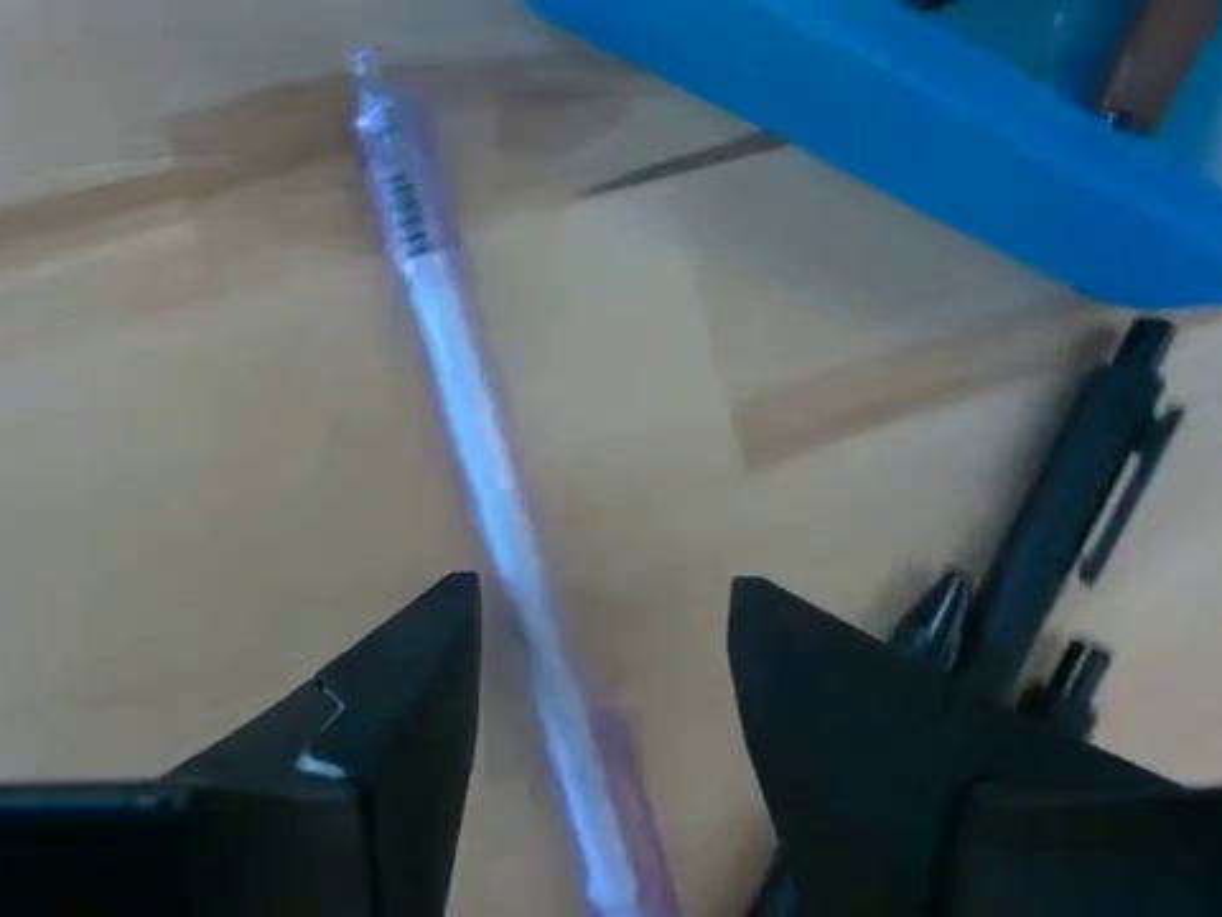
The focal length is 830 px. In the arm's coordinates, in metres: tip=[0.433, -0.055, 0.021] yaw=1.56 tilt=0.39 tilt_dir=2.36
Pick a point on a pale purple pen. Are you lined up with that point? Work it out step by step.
Pale purple pen: pixel (622, 869)
Spot straight below the gripper: (584, 595)
Error right in the image ≈ 0.005 m
Error up in the image ≈ -0.041 m
Image right, in the arm's axes = (cos(yaw), sin(yaw)) = (cos(1.56), sin(1.56)) = (0.011, 1.000)
Image up, in the arm's axes = (-sin(yaw), cos(yaw)) = (-1.000, 0.011)
Move = error right × image right + error up × image up = 0.005 × (0.011, 1.000) + (-0.041) × (-1.000, 0.011) = (0.041, 0.005) m
New position = tip + move = (0.433, -0.055) + (0.041, 0.005) = (0.474, -0.050) m
Length of the move = √(0.041² + 0.005²) = 0.041 m
Lined up (within 0.02 m)? 0.041 ≥ 0.02, so no
